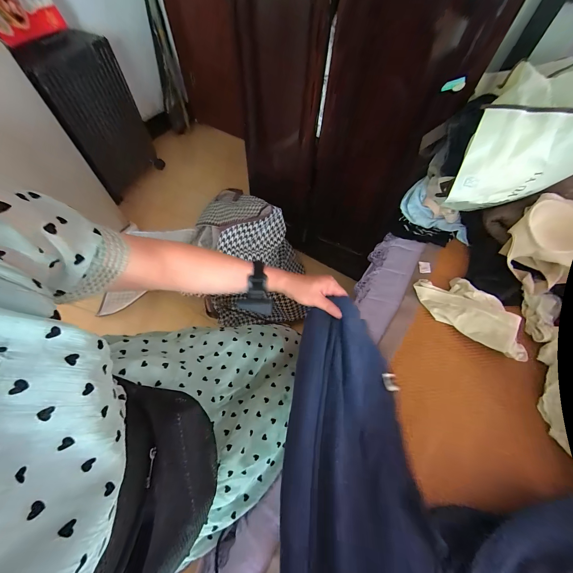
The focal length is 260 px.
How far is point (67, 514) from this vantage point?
19.1 cm

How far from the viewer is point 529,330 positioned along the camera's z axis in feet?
1.977

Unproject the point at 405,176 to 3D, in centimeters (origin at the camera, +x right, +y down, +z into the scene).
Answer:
(39.8, -36.5, 85.3)

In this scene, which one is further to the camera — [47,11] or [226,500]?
[47,11]

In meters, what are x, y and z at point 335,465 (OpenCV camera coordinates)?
(0.070, 0.257, 0.367)

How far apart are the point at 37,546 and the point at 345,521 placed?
312mm

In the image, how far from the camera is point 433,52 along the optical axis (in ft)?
2.433

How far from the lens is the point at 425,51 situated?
2.451 ft

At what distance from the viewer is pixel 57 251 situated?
0.219 metres

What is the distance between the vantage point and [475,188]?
1.854 feet

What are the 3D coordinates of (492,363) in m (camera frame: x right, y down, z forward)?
(0.444, 0.165, 0.552)

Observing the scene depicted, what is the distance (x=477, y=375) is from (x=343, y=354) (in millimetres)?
327

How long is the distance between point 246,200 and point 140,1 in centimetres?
115.1

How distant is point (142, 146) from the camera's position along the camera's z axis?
1311 mm

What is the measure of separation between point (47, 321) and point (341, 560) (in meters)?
0.391

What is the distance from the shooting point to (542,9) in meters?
0.906

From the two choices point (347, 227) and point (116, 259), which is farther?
point (347, 227)

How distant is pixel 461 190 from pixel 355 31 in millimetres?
512

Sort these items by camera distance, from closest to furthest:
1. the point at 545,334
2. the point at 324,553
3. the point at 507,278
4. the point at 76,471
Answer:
the point at 76,471 < the point at 324,553 < the point at 545,334 < the point at 507,278

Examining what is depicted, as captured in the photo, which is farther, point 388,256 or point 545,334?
point 388,256

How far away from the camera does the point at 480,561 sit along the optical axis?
33.8 centimetres

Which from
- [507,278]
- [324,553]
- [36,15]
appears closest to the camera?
[324,553]

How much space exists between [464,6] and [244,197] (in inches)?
34.70
